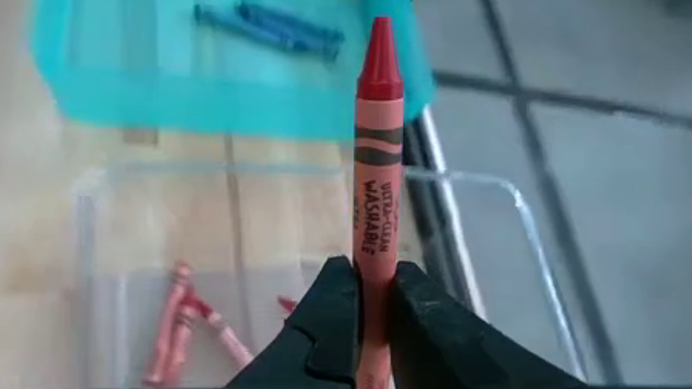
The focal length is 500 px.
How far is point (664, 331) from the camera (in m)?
1.647
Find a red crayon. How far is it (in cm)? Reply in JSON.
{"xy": [380, 82], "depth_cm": 8.3}
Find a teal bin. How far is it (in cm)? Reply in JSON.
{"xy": [130, 10], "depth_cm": 37.3}
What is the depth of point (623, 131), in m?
2.065
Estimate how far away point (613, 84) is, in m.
2.181
